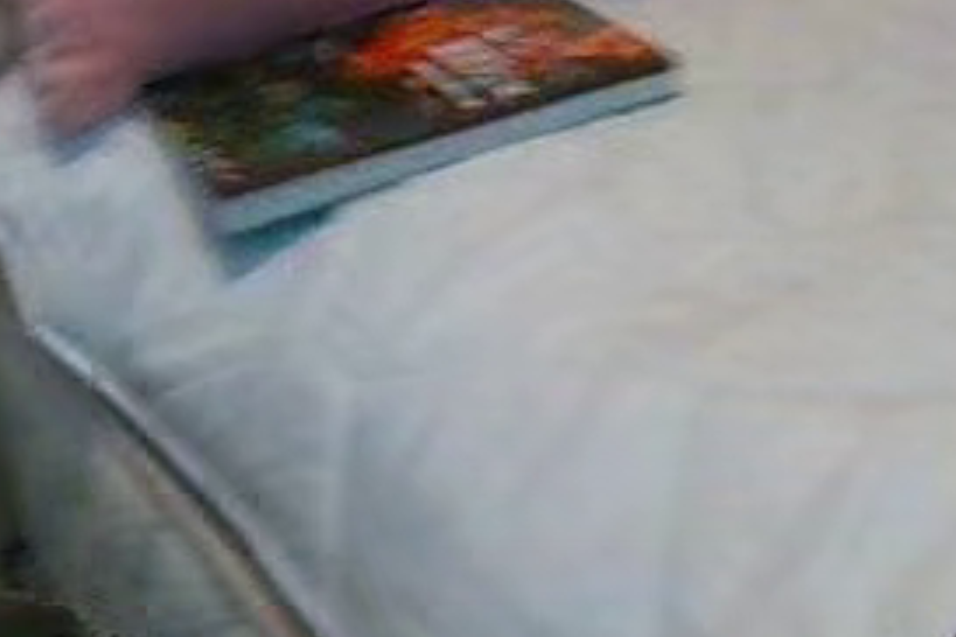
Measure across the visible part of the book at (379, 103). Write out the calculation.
True size ≈ 19.8 cm
Opposite edges: (187, 161), (629, 28)
Size in pixels = sqrt((629 - 187)^2 + (161 - 28)^2) = 462 px
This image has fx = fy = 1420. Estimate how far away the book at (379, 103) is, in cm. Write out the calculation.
Depth = focal length * true size / size in pixels = 1420 * 19.8 / 462 = 60.9 cm
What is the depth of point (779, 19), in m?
0.65
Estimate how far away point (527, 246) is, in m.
0.50
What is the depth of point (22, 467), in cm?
74.7
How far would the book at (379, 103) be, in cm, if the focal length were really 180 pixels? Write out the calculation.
Depth = focal length * true size / size in pixels = 180 * 19.8 / 462 = 7.7 cm
